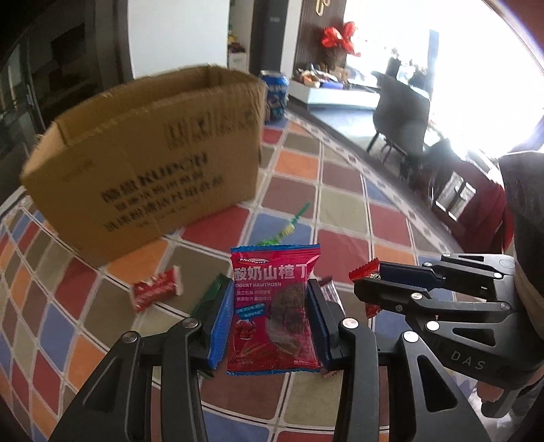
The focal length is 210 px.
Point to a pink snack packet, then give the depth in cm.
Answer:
[274, 309], 11.0 cm

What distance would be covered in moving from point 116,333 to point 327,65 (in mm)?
2945

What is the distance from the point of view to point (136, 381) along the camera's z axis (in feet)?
0.152

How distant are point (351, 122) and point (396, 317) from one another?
2589 mm

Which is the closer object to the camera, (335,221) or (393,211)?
(335,221)

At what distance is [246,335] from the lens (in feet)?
0.350

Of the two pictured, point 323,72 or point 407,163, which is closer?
point 407,163

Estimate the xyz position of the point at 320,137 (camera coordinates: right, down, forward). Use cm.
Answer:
(10.5, -19.3, 38.9)

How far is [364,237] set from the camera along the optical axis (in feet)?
0.810

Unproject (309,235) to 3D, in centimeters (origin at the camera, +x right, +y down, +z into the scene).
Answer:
(4.7, 0.4, 24.2)

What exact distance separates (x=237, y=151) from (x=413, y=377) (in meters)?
0.208

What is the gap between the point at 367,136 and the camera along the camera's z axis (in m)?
2.010

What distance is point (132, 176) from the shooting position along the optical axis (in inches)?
5.56

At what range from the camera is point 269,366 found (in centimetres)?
9.8

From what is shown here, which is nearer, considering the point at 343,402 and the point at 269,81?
the point at 343,402

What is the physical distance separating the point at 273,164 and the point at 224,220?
13.3 centimetres

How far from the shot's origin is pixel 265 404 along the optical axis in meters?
0.133

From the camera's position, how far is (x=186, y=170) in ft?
0.566
